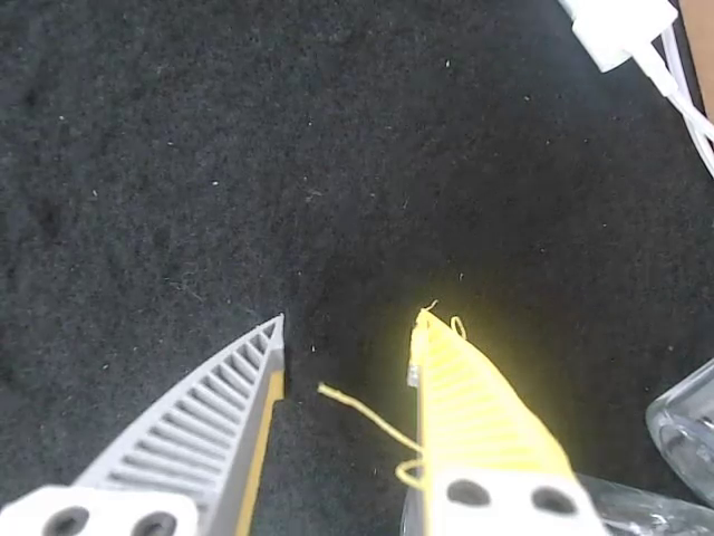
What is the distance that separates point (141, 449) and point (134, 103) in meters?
0.108

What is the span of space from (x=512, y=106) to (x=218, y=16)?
9.7 cm

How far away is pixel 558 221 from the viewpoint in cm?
16.1

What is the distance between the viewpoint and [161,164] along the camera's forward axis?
154 mm

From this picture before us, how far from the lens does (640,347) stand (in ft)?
0.526

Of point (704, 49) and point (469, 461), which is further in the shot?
point (704, 49)

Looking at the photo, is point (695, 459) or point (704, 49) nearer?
point (695, 459)

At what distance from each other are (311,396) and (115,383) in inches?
2.24

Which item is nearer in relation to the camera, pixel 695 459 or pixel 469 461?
pixel 469 461

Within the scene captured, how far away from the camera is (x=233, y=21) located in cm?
15.8

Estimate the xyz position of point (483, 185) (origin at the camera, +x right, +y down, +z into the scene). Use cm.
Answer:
(4.4, -2.4, 16.0)

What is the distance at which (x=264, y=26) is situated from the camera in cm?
15.9

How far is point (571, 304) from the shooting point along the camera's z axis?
160 mm

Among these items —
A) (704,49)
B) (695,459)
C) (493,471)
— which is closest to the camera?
(493,471)

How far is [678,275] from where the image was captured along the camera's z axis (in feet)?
0.534

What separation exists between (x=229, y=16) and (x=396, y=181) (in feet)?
0.239

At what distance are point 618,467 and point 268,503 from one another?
0.352 ft

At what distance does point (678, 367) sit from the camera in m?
0.161

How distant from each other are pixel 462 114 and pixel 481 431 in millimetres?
105

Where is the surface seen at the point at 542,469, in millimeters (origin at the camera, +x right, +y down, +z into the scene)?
(32, 33, 82)

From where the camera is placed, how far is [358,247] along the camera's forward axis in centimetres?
15.6

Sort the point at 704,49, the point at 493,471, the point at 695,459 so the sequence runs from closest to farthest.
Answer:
the point at 493,471
the point at 695,459
the point at 704,49

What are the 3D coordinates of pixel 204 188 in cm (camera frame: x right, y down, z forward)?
(-4.2, -2.2, 15.4)
